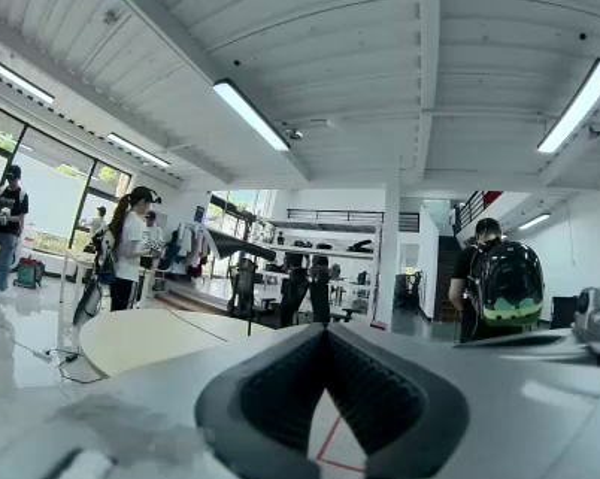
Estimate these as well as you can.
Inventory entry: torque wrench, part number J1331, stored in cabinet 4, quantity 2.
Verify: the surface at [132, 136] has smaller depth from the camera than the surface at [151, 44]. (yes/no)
no
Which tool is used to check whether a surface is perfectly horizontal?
A spirit level
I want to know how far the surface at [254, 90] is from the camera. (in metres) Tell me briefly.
The camera is 1.71 metres from the surface at [254, 90].
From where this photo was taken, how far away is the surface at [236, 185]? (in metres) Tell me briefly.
Looks like 3.76 metres.
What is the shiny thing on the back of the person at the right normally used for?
It looks like a backpack, which is used for carrying belongings.
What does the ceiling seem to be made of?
It seems to be made of ribbed metal sheets painted white.
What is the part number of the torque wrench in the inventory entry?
The torque wrench's part number is J1331.
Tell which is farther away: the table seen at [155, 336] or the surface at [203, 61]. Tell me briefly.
Probably the surface at [203, 61].
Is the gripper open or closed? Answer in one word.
Closed
